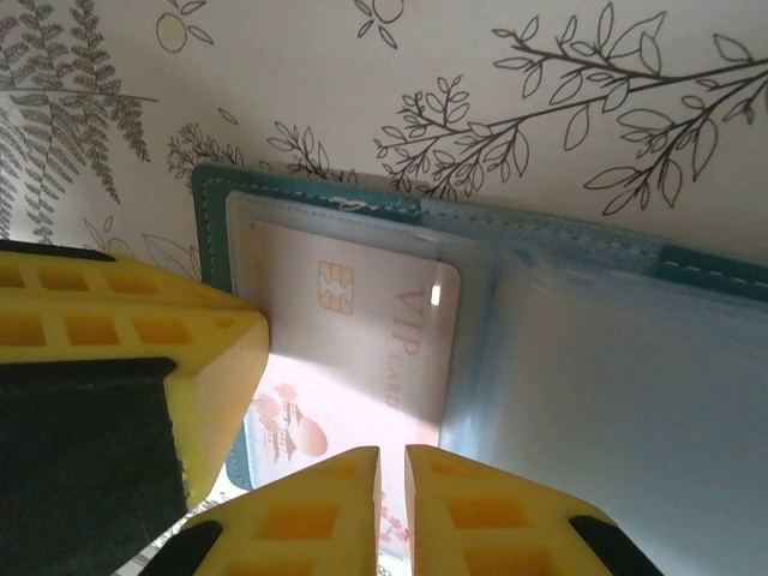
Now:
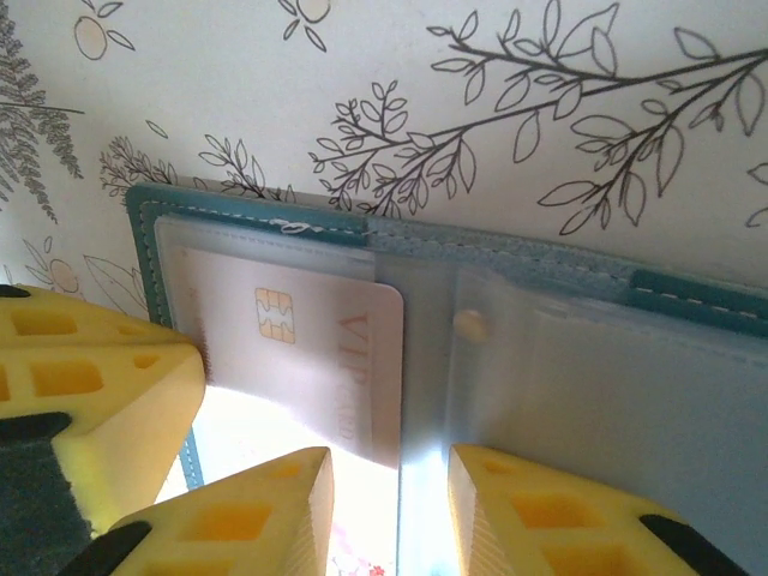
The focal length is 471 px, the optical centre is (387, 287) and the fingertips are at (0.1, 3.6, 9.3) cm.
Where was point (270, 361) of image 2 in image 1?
[327, 330]
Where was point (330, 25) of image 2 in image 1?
[402, 26]
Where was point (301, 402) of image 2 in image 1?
[353, 369]
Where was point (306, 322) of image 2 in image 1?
[365, 295]
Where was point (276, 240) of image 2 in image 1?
[339, 217]
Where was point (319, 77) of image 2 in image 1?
[388, 71]
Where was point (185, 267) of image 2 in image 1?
[252, 239]
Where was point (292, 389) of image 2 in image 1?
[345, 357]
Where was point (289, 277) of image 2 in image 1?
[352, 252]
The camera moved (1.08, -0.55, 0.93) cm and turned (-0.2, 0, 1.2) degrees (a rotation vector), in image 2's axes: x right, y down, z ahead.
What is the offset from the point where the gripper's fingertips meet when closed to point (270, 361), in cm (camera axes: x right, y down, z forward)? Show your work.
In image 1: (327, 330)
Lens distortion: small
Corrected for the turn = (327, 330) rotated by (0.2, 0, -1.2) degrees = (328, 330)
Disparity in x = 328 - 270 = 58 px
Pixels from centre = 328 - 387 = -59 px
Depth = (focal length · move right - pixels from centre · move ahead) / disparity = (471 · 1.08 - (-59) · 0.93) / 58 = (508.68 - (-54.87)) / 58 = 563.55 / 58 = 9.7 cm
Right of the camera = (x - centre x) · depth / focal length = (270 - 387) · 9.7 / 471 = -2.4 cm
Down from the camera = (y - centre y) · depth / focal length = (361 - 287) · 9.7 / 471 = 1.5 cm
Offset = (right, down, depth) - fingertips = (-2.4, 1.5, 9.7) - (0.1, 3.6, 9.3) = (-2.5, -2.1, 0.4) cm
Between the fingers? maybe
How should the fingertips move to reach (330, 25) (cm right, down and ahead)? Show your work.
In image 1: (402, 26)
Lens distortion: small
Corrected for the turn = (402, 26) rotated by (0.2, 0, -1.2) degrees = (397, 24)
Disparity in x = 397 - 330 = 67 px
Pixels from centre = 397 - 387 = 10 px
Depth = (focal length · move right - pixels from centre · move ahead) / disparity = (471 · 1.08 - 10 · 0.93) / 67 = (508.68 - 9.3) / 67 = 499.38 / 67 = 7.5 cm
Right of the camera = (x - centre x) · depth / focal length = (330 - 387) · 7.5 / 471 = -0.9 cm
Down from the camera = (y - centre y) · depth / focal length = (25 - 287) · 7.5 / 471 = -4.2 cm
Offset = (right, down, depth) - fingertips = (-0.9, -4.2, 7.5) - (0.1, 3.6, 9.3) = (-1.0, -7.8, -1.8) cm
Between the fingers? no
